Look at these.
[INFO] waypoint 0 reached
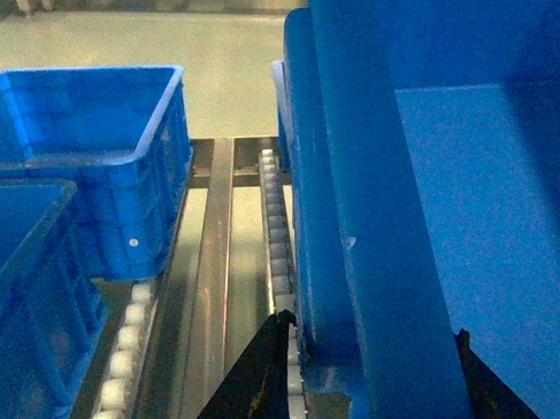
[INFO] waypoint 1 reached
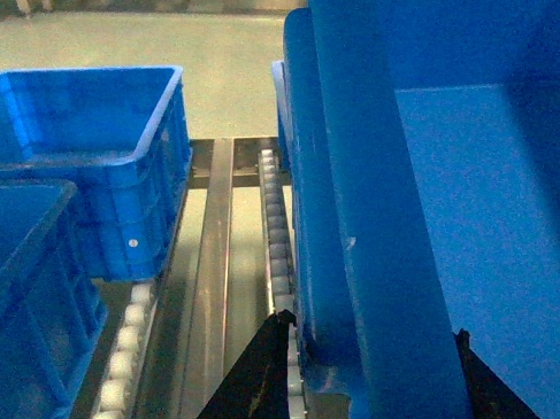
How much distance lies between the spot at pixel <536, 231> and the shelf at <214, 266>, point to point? approximately 42.2 cm
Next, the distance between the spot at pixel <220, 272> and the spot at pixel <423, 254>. approximately 53.0 cm
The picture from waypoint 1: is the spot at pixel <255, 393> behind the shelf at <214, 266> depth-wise no
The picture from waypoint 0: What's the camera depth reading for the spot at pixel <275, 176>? approximately 71.6 cm
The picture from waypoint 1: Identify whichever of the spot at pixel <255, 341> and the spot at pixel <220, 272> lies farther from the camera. the spot at pixel <220, 272>
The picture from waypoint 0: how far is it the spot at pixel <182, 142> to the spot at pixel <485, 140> approximately 61.2 cm
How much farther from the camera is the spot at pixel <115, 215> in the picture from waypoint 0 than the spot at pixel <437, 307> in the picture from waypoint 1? 45.6 cm
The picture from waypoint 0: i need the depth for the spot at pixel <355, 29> approximately 10.7 cm
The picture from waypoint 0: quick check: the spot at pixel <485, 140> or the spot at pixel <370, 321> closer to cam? the spot at pixel <370, 321>
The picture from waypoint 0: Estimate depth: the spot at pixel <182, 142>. approximately 81.1 cm
